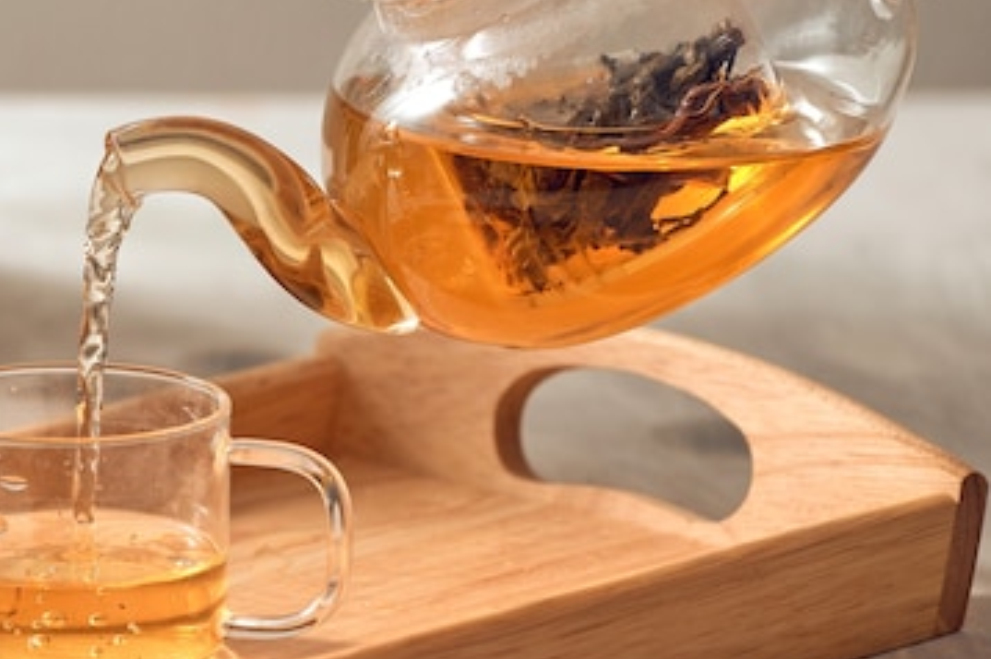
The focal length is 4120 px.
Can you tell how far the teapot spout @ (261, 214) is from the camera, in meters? 1.000 m
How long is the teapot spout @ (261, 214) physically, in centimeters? 8.5 cm
